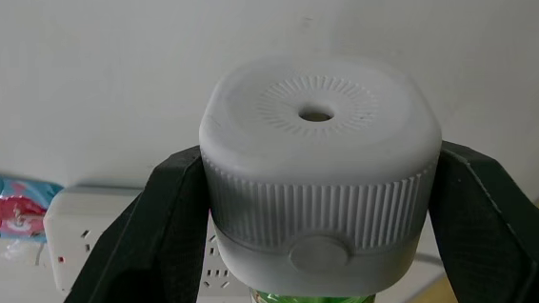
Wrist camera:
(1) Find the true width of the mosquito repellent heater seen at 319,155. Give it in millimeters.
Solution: 48mm
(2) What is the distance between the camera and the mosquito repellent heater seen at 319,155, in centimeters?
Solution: 7.2cm
